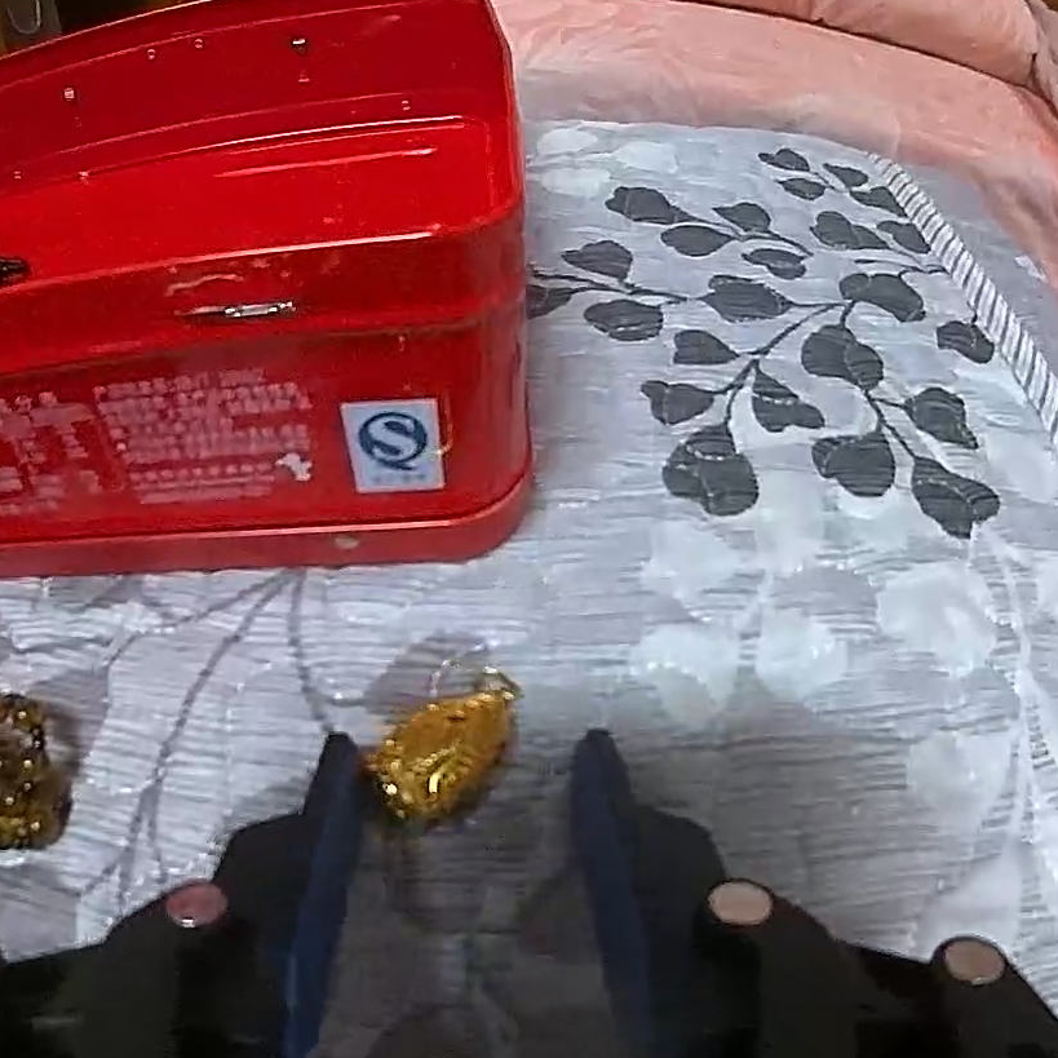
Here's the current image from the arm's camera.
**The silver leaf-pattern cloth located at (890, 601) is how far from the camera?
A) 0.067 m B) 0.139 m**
B)

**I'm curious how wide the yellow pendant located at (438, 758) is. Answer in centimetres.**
1.6 cm

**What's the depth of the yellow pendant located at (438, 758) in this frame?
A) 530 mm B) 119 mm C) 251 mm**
B)

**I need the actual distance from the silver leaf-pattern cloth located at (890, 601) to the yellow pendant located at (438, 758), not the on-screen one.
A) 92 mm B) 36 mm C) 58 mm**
A)

